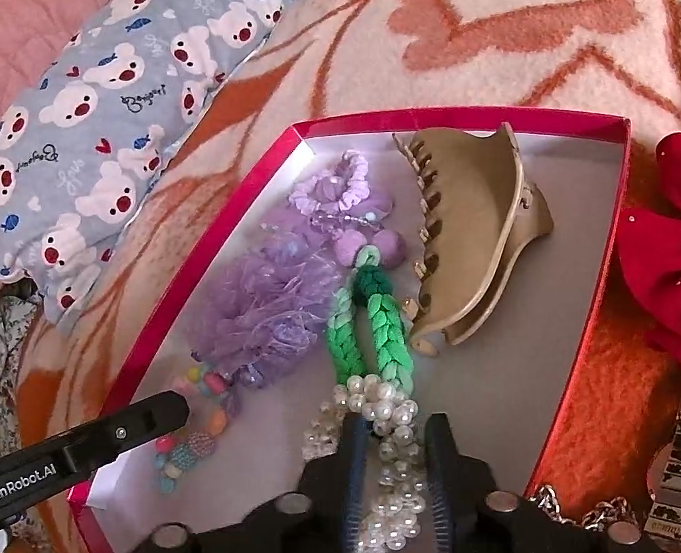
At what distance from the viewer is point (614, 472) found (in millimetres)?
101

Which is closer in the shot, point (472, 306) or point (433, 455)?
point (433, 455)

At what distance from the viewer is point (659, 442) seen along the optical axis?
0.319 feet

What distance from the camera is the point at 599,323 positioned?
12.8cm

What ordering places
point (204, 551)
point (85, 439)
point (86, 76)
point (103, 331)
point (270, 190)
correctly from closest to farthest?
point (204, 551) → point (85, 439) → point (270, 190) → point (103, 331) → point (86, 76)

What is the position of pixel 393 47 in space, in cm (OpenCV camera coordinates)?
(4.1, -20.1, 31.5)

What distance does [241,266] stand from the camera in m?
0.20

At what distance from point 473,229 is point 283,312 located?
84 millimetres

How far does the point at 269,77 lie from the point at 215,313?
357mm

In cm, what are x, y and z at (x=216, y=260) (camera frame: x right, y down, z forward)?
(-7.6, -1.1, 24.5)

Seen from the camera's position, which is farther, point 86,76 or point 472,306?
point 86,76

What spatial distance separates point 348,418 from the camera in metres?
0.11

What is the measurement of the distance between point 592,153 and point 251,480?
0.21 m

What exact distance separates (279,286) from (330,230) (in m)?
0.04

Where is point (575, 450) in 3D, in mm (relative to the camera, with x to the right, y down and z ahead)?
(78, 57, 111)

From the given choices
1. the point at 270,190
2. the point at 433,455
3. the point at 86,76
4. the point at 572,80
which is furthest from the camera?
the point at 86,76

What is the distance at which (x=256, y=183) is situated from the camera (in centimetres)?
25.9

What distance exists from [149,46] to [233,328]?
0.44m

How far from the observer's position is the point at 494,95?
22.4cm

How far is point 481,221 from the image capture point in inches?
5.48

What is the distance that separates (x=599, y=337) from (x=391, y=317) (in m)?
0.08

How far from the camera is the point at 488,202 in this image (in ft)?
0.46

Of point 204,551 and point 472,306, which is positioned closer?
point 204,551
